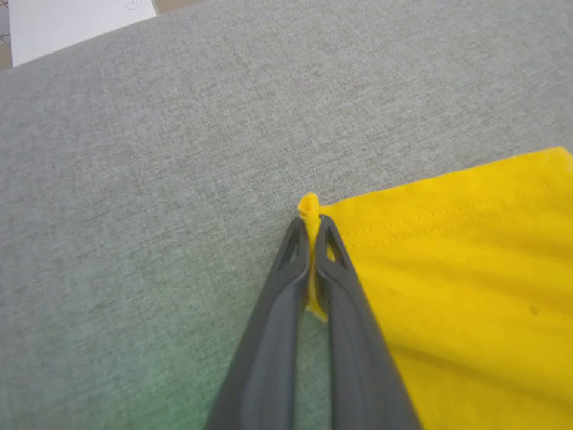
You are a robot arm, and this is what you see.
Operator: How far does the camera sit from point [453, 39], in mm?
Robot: 124 millimeters
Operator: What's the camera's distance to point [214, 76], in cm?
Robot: 12.2 centimeters
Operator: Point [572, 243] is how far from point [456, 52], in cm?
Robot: 9.1 centimeters
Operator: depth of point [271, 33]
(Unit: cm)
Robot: 13.0 centimeters
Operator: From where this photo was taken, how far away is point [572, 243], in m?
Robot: 0.096 meters
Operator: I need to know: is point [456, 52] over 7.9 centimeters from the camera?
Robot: Yep
